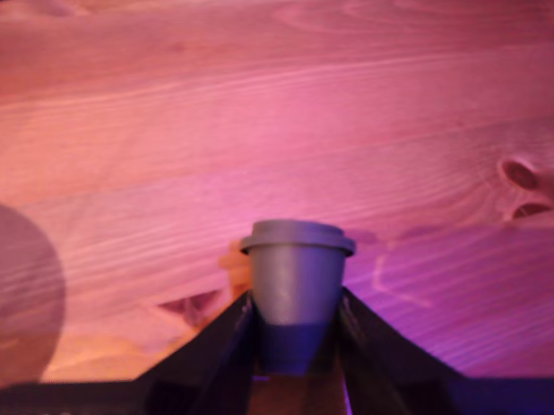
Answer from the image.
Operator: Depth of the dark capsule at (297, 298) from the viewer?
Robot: ~10.9 centimeters
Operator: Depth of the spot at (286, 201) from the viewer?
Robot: ~15.8 centimeters
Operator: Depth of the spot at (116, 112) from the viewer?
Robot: ~16.6 centimeters
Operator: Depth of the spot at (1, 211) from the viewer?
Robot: ~14.1 centimeters
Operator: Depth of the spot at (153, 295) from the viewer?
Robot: ~13.5 centimeters
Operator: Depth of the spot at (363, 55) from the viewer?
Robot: ~20.2 centimeters
